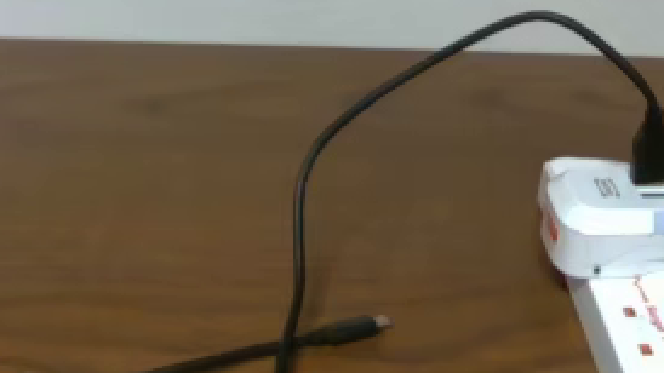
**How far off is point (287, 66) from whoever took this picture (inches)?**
22.6 in

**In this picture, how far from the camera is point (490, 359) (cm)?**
32.7 cm

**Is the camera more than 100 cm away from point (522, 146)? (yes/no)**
no

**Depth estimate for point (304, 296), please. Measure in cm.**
36.9 cm

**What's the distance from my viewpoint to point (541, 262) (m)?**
0.382 m

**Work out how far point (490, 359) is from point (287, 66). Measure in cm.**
31.0 cm

